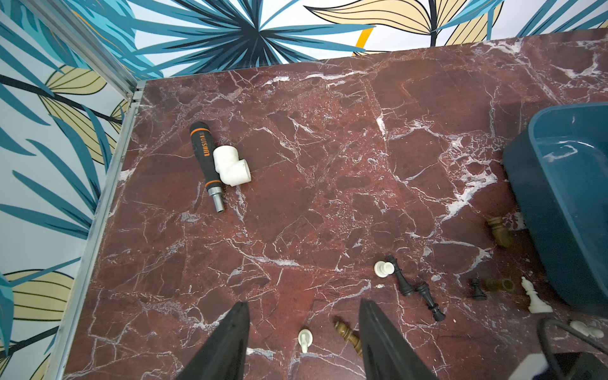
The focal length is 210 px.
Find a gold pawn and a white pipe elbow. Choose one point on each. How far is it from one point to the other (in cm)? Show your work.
Gold pawn: at (345, 331), depth ≈ 25.8 cm
White pipe elbow: at (233, 169), depth ≈ 32.3 cm
Gap across the image ≈ 24.6 cm
Depth gap = 32.3 − 25.8 = 6.5 cm
Total distance = √(gap across the image² + depth gap²) = √(24.6² + 6.5²) = 25.4 cm
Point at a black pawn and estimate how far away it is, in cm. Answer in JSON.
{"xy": [423, 290], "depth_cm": 26.4}
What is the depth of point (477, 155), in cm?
33.5
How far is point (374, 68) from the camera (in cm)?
41.3
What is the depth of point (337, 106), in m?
0.389
